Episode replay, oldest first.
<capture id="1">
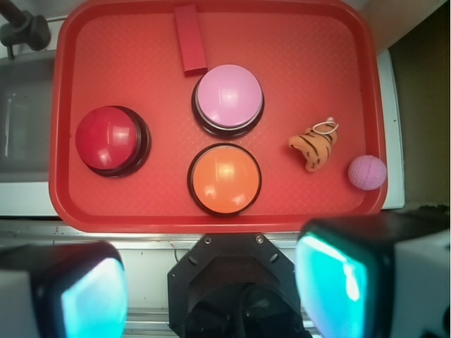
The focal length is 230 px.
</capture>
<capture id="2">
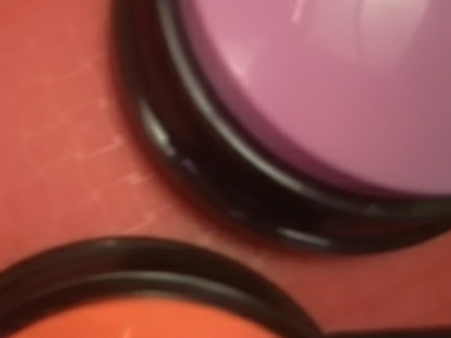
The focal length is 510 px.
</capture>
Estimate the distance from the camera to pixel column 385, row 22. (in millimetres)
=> 77
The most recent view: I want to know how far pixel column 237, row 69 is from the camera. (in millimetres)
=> 71
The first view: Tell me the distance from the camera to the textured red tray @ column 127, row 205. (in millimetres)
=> 280
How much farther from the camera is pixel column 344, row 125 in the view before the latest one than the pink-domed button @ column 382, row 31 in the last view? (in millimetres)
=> 214
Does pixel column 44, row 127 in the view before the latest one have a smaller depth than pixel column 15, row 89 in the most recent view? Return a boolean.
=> false
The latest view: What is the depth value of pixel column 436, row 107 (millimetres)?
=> 78
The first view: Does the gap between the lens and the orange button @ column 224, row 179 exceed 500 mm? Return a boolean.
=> false
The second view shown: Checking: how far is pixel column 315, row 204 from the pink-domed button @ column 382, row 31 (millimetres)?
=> 26
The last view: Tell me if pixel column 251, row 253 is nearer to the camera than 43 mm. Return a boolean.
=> false
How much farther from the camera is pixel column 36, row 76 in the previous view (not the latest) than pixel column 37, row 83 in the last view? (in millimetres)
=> 188
